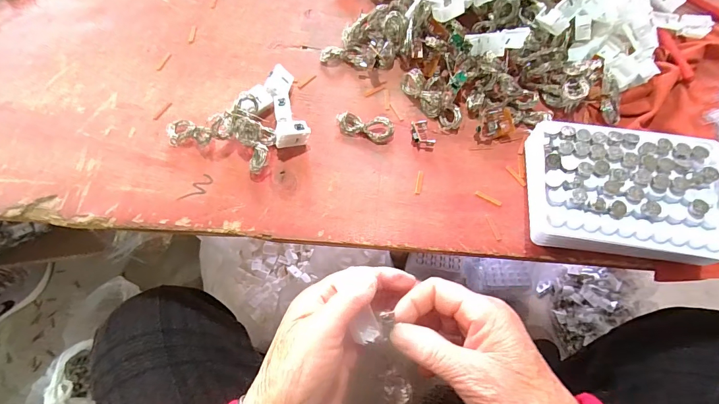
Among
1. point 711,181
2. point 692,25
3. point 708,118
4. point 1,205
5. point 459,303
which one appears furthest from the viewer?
point 692,25

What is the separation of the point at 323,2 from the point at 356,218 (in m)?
0.254

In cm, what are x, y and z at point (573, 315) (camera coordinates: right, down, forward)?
(40.7, 21.6, 70.8)

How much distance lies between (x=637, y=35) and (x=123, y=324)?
21.18 inches

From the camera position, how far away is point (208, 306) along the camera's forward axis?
1.295 ft

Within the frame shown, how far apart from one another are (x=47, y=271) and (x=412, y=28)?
934 millimetres

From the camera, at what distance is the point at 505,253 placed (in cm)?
28.6

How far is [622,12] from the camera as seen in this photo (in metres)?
0.343

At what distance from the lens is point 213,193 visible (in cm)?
30.8

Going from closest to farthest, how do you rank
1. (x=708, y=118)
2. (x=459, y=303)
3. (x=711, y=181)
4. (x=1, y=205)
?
(x=459, y=303), (x=711, y=181), (x=1, y=205), (x=708, y=118)

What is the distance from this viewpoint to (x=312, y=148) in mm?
324

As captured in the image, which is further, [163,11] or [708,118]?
[163,11]

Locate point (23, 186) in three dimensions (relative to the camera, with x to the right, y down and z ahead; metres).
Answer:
(-0.280, -0.013, 0.310)

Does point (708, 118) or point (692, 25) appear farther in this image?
point (692, 25)

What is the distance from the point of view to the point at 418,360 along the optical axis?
229 mm

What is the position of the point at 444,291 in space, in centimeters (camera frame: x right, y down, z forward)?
(5.6, 5.9, 24.6)

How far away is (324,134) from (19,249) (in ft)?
2.088

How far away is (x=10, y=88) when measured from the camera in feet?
1.168

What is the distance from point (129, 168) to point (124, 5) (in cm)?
21.8

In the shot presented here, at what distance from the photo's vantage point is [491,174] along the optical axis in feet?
1.027

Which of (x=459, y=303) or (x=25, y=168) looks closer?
(x=459, y=303)

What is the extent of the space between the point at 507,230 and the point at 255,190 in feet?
0.677

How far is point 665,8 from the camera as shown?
38.8cm
